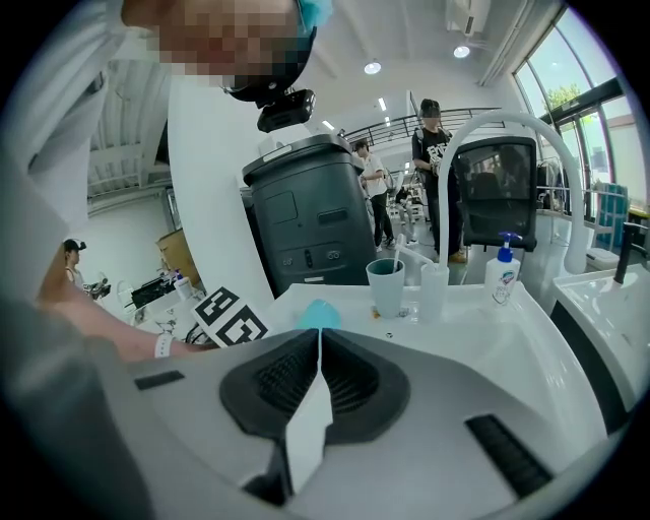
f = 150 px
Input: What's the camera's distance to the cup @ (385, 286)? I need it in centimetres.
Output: Roughly 29.3 cm
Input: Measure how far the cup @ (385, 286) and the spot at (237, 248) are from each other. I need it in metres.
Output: Roughly 0.617 m
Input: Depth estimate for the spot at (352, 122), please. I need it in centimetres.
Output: Roughly 442.0 cm
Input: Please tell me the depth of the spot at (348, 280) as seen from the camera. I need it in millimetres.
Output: Roughly 674 mm
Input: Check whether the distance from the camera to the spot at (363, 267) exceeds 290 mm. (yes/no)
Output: Yes
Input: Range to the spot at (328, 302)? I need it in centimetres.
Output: Roughly 43.3 cm
